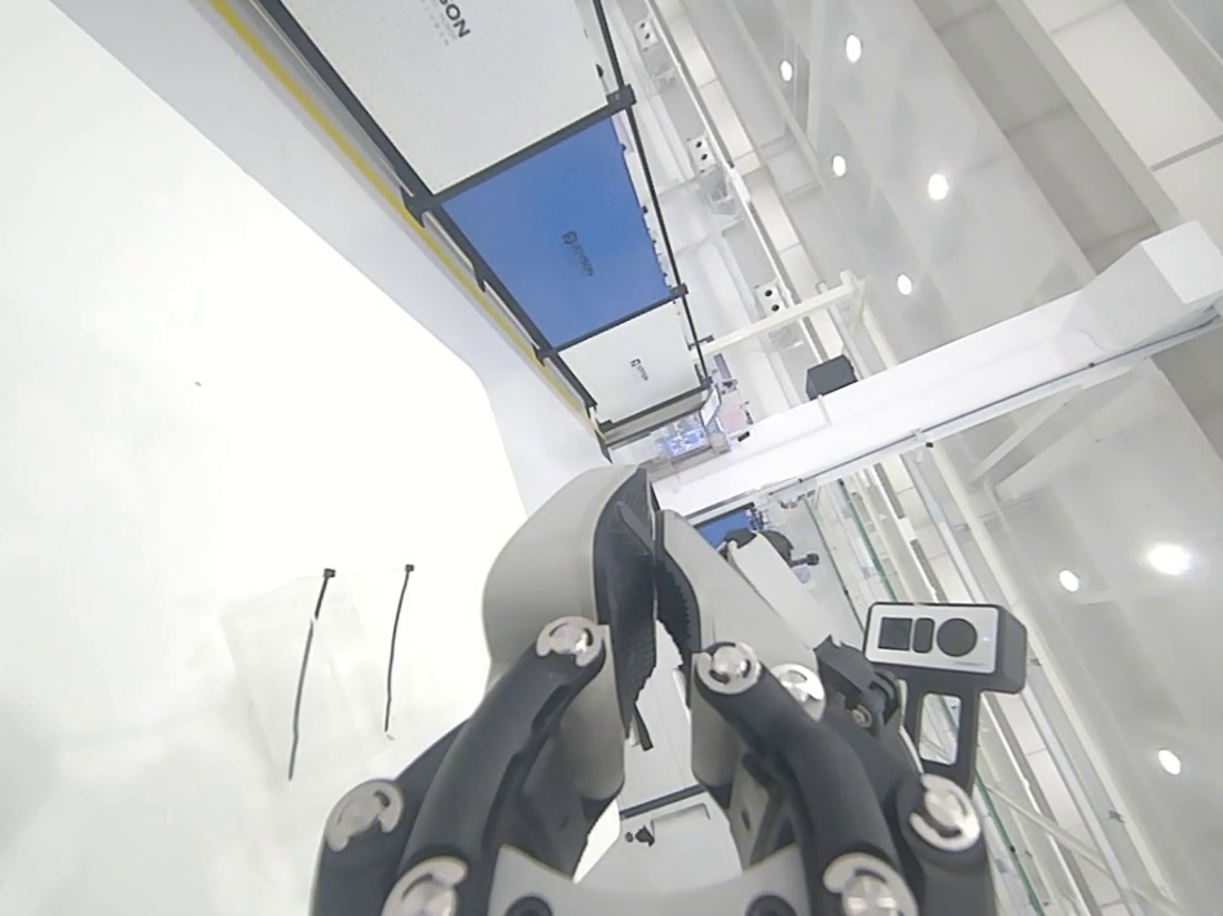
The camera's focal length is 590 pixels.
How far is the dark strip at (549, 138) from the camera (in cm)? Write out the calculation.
Actual span ≈ 99.9 cm
Opposite edges: (414, 213), (633, 93)
Span in pixels = sqrt((633 - 414)^2 + (213 - 93)^2) = 250 px
Depth = focal length * actual span / span in pixels = 590 * 99.9 / 250 = 235.8 cm
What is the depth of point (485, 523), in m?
0.622
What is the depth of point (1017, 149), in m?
3.214
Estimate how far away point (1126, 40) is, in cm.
255.5
